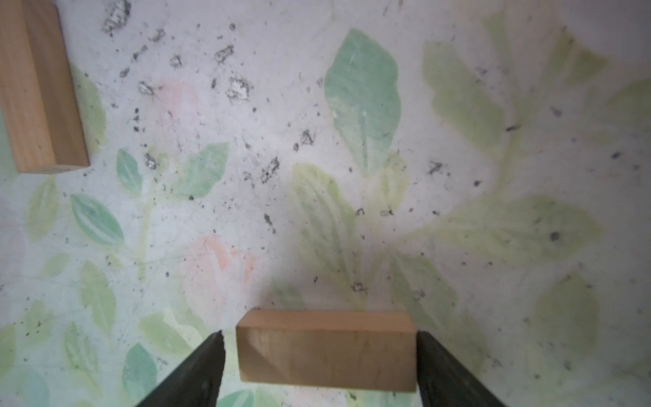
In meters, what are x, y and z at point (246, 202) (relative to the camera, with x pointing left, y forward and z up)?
(0.034, 0.107, 0.005)

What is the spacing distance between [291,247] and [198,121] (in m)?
0.071

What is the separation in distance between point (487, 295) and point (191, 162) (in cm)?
14.4

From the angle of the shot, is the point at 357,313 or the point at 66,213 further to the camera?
the point at 66,213

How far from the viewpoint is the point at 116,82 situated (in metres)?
0.111

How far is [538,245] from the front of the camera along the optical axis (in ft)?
0.298

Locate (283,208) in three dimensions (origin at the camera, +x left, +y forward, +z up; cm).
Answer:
(1.6, 10.5, 0.3)

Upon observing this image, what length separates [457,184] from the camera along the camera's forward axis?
9.3 centimetres

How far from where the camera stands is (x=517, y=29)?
85mm

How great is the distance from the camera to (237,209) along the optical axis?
0.356 feet

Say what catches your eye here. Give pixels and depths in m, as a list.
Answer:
- tan plank (324,352): 0.093 m

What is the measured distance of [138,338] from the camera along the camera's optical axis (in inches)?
4.91

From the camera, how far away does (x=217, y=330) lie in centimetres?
11.7

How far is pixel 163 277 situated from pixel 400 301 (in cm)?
11.9

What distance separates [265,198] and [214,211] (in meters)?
0.027

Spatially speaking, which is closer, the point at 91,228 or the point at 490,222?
the point at 490,222

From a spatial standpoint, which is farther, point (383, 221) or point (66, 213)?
point (66, 213)

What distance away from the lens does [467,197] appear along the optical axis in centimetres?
9.3
